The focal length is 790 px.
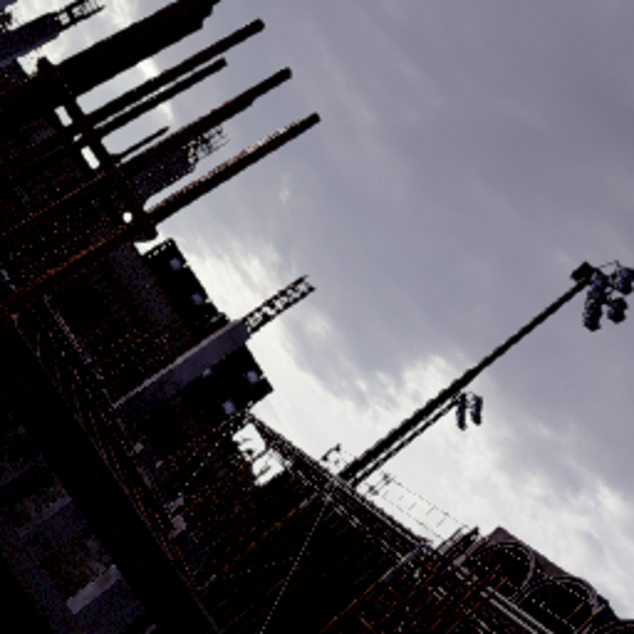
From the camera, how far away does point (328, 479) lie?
1798 centimetres

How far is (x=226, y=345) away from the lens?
22.5m

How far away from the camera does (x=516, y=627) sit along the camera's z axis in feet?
40.6

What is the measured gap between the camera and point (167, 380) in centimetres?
2205

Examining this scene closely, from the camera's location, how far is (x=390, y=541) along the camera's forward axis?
17.0 meters

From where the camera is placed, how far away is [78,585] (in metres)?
19.8

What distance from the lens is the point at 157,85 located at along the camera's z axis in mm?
1955

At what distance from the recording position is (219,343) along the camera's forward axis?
22.5 m

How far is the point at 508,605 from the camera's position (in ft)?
38.4
